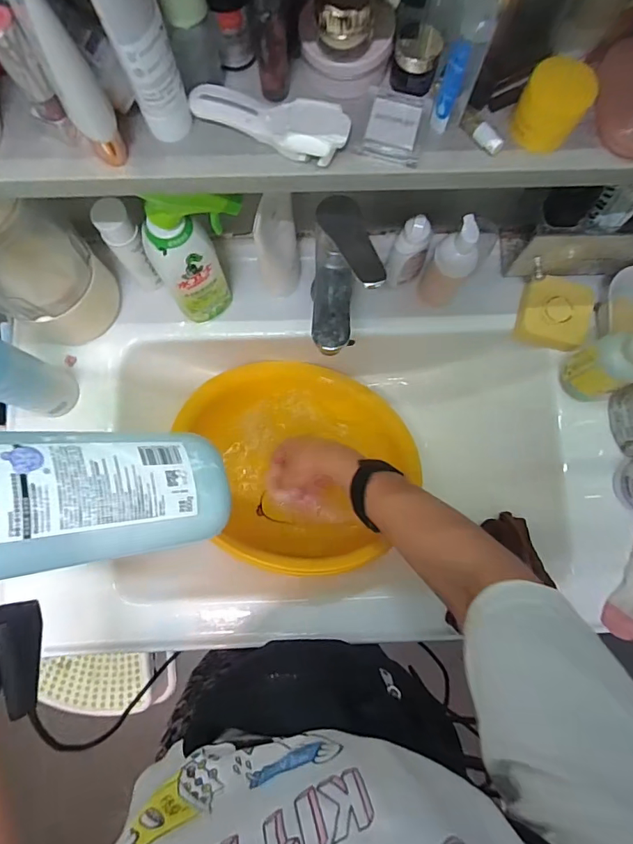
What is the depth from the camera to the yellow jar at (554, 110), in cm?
29.3
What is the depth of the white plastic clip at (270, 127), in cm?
30.0
